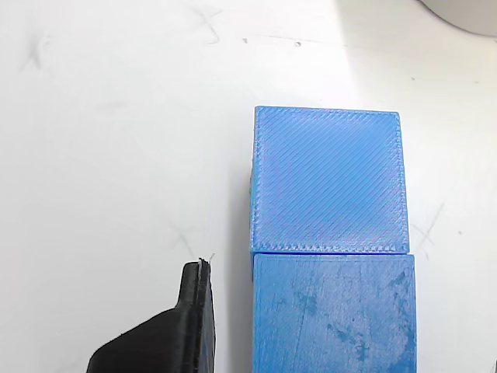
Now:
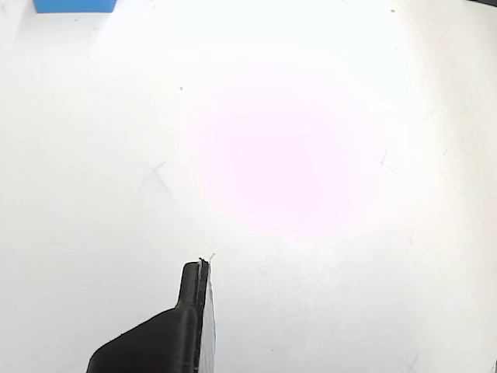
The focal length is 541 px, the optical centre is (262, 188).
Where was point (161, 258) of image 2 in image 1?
out of view
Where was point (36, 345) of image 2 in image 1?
out of view
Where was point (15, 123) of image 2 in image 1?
out of view
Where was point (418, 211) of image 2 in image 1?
out of view
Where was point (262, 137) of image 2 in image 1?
out of view
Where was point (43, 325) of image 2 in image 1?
out of view
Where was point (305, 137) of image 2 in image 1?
out of view
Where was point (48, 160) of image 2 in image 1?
out of view
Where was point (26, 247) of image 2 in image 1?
out of view
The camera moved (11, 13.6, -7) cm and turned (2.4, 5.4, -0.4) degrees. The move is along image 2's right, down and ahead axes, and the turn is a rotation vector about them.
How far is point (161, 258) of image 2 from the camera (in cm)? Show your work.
Match in image 1: out of view, so can't triangulate
Estimated depth ~ 23.5 cm
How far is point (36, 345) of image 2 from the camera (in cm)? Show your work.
Match in image 1: out of view, so can't triangulate
Estimated depth ~ 21.0 cm
